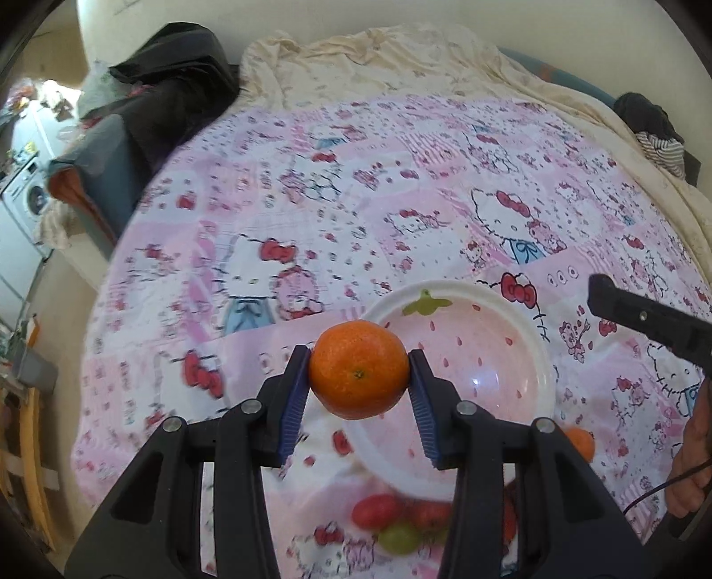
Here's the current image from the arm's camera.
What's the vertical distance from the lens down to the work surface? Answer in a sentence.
The camera is at 22.3 cm.

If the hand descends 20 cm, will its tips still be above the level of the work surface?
No.

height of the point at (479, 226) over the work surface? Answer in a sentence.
Its height is 0.0 cm.

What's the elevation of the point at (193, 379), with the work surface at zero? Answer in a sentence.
Its height is 2.3 cm.

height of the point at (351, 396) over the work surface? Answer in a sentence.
Its height is 12.2 cm.

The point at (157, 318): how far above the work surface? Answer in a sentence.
It's 3.5 cm up.

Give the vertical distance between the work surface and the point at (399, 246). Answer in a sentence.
It's 0.0 cm up.

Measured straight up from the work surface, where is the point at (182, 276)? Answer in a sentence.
It's 3.2 cm up.

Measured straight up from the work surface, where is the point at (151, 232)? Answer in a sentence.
Its height is 5.2 cm.

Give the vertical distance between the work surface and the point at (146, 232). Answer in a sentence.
Its height is 5.6 cm.

